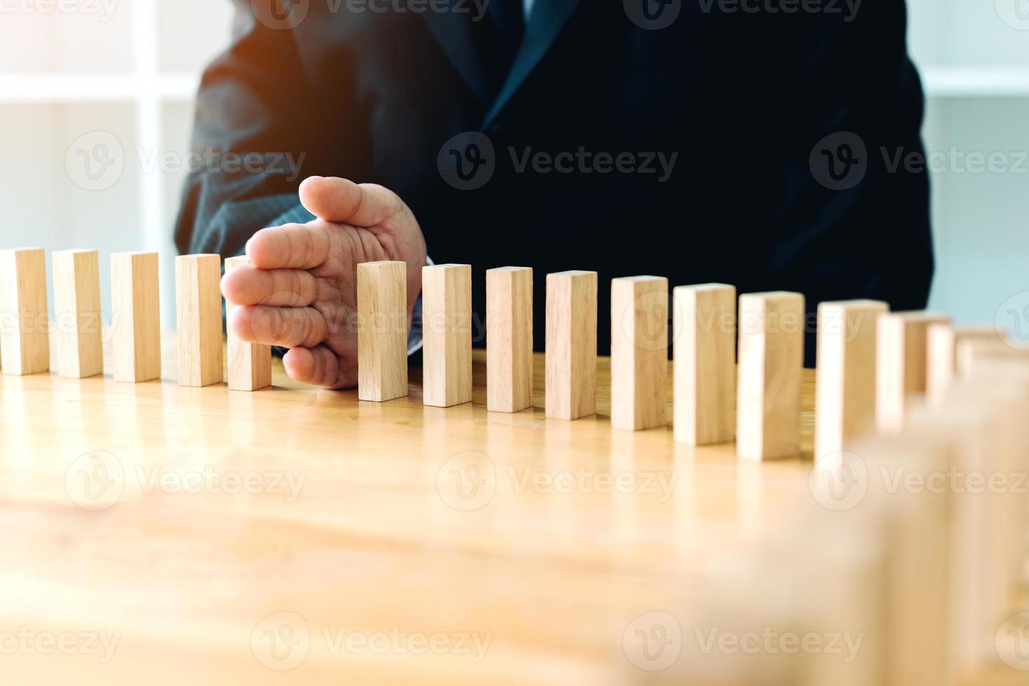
longest extent of the wooden block located at <768, 376>: 7.4 centimetres
the wooden block located at <768, 376> physical width: 2.8 centimetres
the wooden block located at <768, 376> distance from viewpoint: 63.1 centimetres
